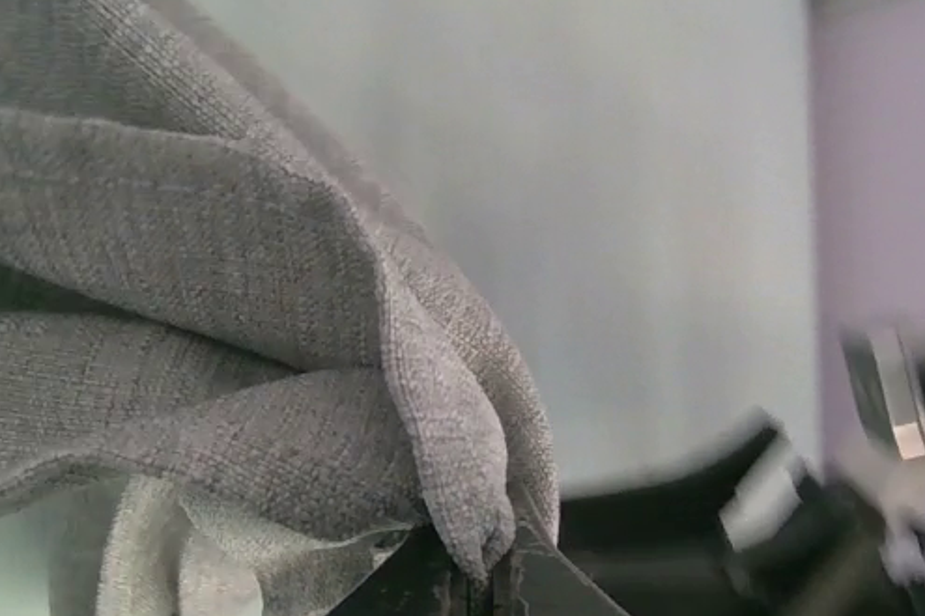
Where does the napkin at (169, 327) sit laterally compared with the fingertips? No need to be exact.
Probably 6 cm to the left.
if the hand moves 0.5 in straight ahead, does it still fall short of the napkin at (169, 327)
Yes
